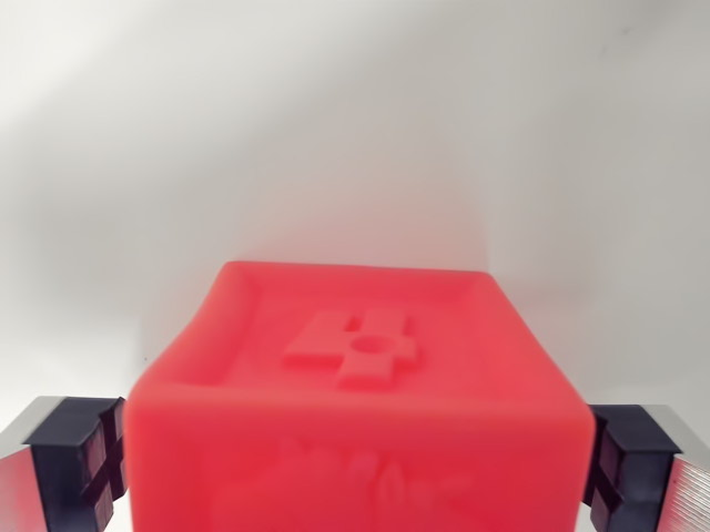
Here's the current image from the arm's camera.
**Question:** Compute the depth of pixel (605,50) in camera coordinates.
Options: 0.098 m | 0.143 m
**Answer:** 0.098 m

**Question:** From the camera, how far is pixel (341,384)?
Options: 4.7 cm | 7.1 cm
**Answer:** 7.1 cm

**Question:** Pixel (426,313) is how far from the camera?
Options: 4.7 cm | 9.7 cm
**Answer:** 9.7 cm

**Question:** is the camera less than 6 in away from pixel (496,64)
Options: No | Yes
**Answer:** Yes

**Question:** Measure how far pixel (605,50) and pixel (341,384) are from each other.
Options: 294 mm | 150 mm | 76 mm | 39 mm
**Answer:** 76 mm

